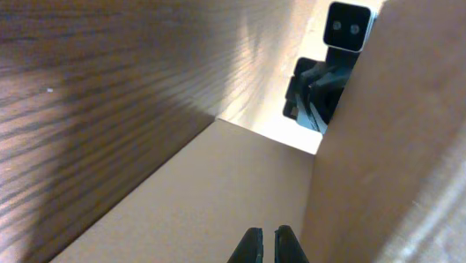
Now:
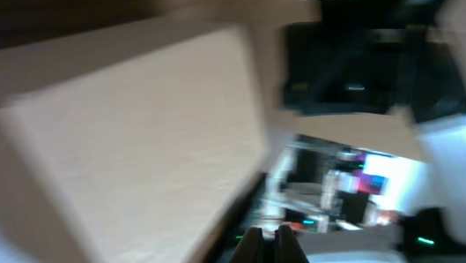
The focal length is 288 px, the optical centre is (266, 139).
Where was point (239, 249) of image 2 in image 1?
on the gripper
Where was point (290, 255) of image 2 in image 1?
on the gripper
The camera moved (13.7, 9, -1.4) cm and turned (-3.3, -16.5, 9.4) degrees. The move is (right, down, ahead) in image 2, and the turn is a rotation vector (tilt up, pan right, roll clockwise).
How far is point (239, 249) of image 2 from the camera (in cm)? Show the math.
Match in image 1: it moves with the camera, so can't triangulate
Depth by eye ≈ 7.5 cm
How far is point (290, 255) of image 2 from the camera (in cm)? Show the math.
Match in image 1: it moves with the camera, so can't triangulate
Depth by eye ≈ 7.2 cm
